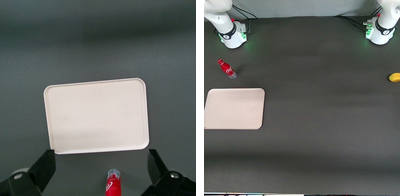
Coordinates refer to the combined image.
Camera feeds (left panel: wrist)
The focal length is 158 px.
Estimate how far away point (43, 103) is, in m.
0.604
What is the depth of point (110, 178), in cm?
56.2
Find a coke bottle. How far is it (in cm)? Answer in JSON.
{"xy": [113, 185], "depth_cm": 51.6}
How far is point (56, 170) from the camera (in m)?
0.627
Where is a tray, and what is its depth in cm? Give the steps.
Pixel: (96, 116)
Endpoints: (47, 121), (147, 112)
Span in the image = √((147 - 47)² + (121 - 112)²) = 100 px
True span ≈ 38.6 cm
Depth = focal length · true span / span in the image = 158 · 38.6 / 100 = 61.0 cm
